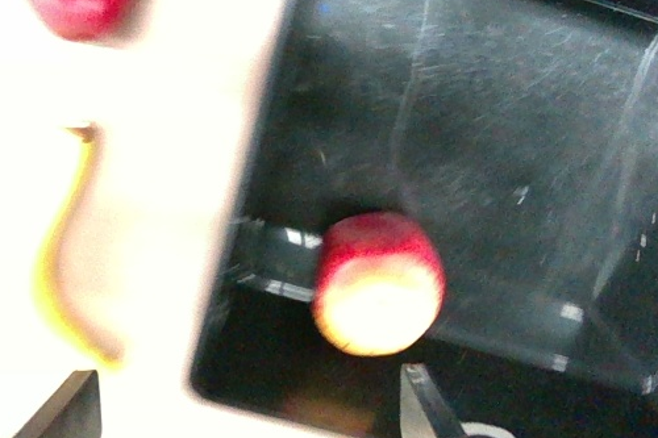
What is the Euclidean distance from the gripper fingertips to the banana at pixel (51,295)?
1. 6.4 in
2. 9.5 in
2
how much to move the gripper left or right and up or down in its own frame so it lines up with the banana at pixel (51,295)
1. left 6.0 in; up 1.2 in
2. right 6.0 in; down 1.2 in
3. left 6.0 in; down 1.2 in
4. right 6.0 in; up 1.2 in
3
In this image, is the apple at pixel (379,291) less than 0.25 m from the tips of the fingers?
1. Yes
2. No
1
